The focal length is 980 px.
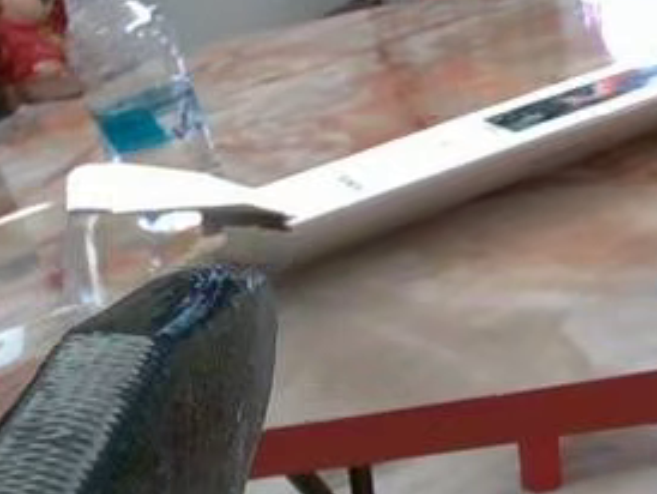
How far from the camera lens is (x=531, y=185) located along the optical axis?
405 mm

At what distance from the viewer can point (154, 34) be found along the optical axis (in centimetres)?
48.3

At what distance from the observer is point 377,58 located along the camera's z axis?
0.772 m

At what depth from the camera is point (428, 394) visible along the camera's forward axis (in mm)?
280

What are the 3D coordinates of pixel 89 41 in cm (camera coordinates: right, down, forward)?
(-10.8, -9.5, 47.1)

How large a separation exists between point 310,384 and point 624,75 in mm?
211

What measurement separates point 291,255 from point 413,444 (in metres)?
0.118

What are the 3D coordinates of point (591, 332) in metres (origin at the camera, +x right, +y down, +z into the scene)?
(0.078, 0.025, 0.282)

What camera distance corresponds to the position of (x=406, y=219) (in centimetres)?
39.1

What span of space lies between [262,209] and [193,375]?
0.275 meters

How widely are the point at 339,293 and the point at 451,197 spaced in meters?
0.065

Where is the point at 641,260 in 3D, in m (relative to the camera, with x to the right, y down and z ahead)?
(0.104, 0.004, 0.314)

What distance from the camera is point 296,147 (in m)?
0.582

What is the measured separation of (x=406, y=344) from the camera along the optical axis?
0.311 m

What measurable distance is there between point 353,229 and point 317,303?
0.035 meters

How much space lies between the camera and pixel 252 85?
809 mm

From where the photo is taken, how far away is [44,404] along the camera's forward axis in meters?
0.071

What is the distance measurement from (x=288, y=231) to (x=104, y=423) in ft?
0.965
